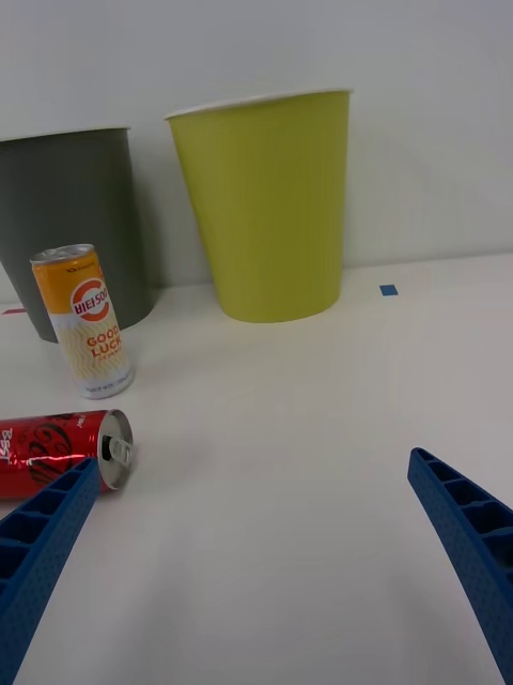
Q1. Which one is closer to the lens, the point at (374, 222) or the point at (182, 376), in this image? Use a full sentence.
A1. Of the point at (374, 222) and the point at (182, 376), the shallower in depth is the point at (182, 376).

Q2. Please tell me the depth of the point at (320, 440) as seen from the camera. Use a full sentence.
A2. Along the camera's viewing axis, the point at (320, 440) is 30.3 cm out.

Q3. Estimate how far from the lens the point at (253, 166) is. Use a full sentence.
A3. Along the camera's viewing axis, the point at (253, 166) is 40.9 cm out.

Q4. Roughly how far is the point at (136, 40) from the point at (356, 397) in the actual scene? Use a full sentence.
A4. Measured point to point, the point at (136, 40) and the point at (356, 397) are 51.2 cm apart.

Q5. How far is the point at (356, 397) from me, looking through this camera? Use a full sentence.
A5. The z-distance from the camera to the point at (356, 397) is 34.4 cm.

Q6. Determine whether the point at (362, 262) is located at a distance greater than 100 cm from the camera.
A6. No

